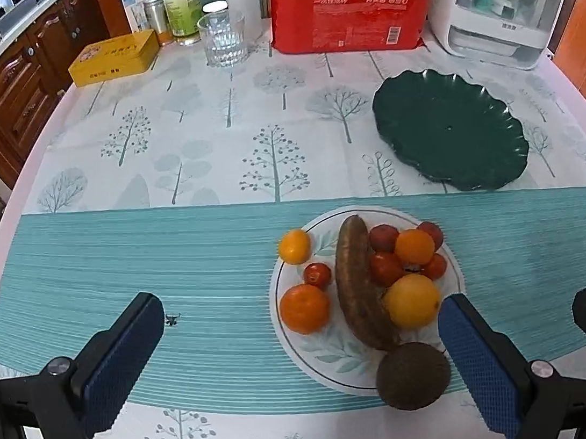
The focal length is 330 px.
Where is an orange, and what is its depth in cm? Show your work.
Position in the image: (303, 308)
Edge pixels: (279, 308), (328, 308)
Size in the image = 328 - 279 = 49 px
Actual size ≈ 4.4 cm
Depth = focal length * actual size / size in the image = 330 * 4.4 / 49 = 29.6 cm
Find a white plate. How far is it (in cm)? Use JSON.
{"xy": [330, 354], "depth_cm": 28.4}
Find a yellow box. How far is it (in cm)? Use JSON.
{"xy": [130, 54], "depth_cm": 52.3}
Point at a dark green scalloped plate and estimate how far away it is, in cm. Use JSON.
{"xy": [443, 126], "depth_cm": 43.6}
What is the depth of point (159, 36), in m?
0.60
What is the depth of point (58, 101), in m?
1.34
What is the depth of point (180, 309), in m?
0.31
